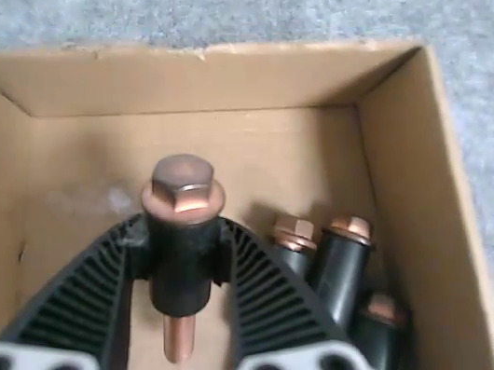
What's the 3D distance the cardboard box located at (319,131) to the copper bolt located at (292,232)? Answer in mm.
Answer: 51
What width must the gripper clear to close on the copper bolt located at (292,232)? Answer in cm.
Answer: 1.4
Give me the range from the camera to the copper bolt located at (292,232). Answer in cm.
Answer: 15.8
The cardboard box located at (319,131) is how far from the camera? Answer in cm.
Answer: 18.6
